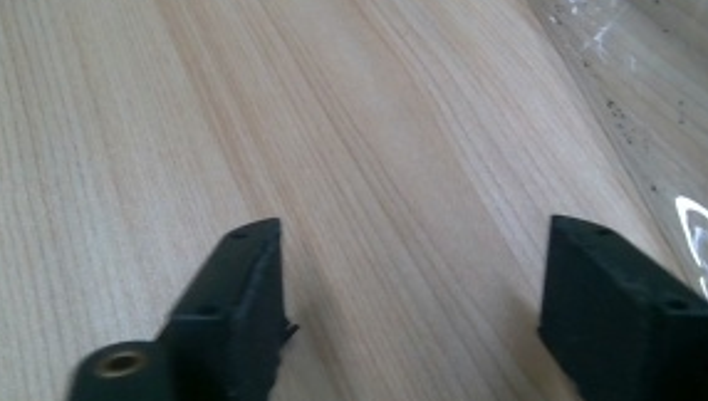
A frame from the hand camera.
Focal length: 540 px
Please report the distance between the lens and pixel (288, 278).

About 11.1 centimetres from the camera.

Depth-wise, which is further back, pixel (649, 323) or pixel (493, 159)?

The more distant is pixel (493, 159).

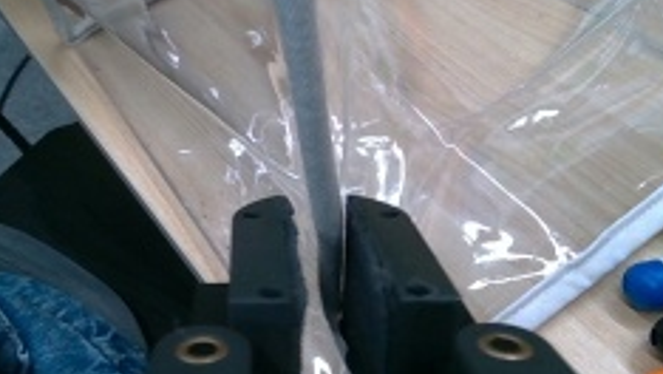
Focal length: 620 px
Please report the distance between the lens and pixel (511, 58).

About 26.8 centimetres from the camera.

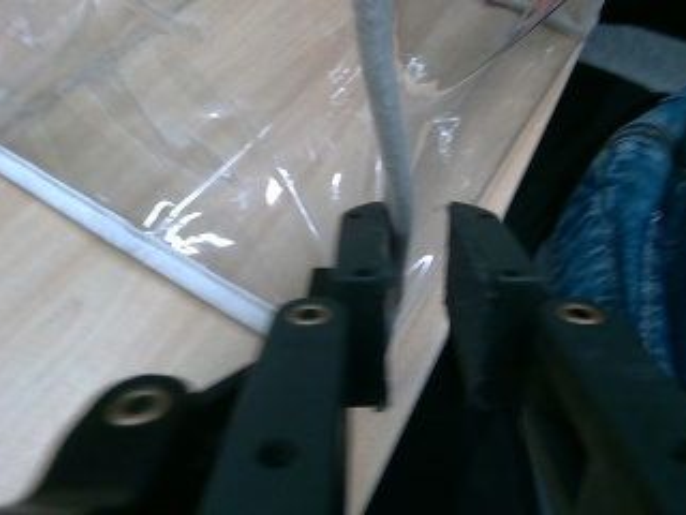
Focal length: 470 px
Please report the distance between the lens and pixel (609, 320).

About 7.2 centimetres from the camera.

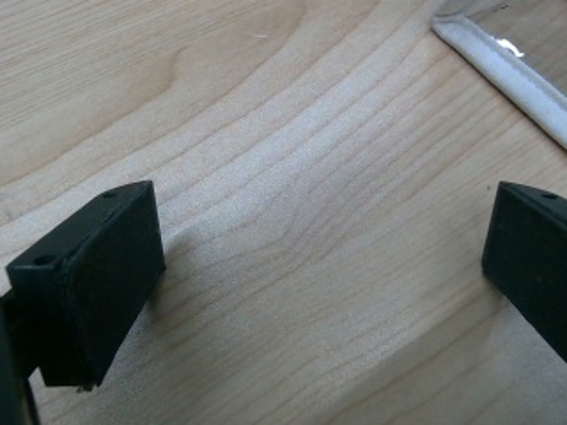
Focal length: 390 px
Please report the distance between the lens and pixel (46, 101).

About 12.3 centimetres from the camera.

